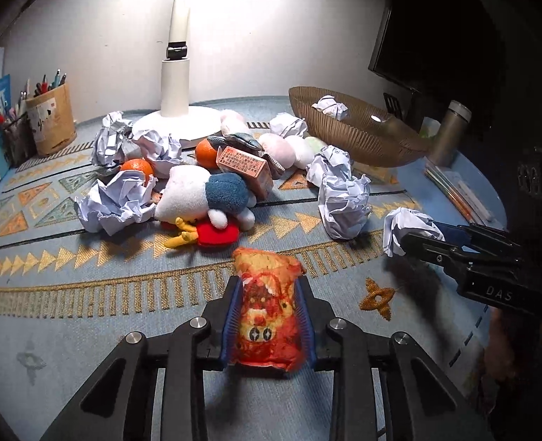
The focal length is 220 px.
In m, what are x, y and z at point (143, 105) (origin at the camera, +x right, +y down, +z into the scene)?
(-0.249, -0.229, 0.329)

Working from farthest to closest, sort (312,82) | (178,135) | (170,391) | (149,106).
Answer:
(312,82)
(149,106)
(178,135)
(170,391)

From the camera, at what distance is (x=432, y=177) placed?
375 millimetres

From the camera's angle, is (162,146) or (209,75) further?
(209,75)

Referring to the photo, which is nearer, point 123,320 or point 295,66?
point 123,320

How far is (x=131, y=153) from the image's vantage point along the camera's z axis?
0.632ft

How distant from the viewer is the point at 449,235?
5.96 inches

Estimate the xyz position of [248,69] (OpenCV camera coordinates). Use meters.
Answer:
(-0.042, -0.302, 0.356)

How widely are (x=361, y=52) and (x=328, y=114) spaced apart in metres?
0.236

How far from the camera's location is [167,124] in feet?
0.930

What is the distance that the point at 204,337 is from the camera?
7.0cm

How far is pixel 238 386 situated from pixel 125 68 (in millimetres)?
484

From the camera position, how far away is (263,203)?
218mm

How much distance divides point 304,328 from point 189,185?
0.437 ft

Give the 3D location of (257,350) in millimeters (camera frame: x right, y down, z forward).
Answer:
(-6, 66, 96)

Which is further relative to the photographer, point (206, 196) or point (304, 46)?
point (304, 46)

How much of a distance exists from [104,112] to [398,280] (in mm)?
546

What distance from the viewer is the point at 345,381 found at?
1.89 inches

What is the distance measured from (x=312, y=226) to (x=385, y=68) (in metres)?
0.385

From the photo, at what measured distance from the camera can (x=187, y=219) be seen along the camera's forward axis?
164 millimetres

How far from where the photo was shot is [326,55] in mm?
368

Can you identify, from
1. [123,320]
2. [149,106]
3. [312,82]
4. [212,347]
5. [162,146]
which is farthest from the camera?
[312,82]

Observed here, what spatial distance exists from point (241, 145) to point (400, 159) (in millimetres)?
230
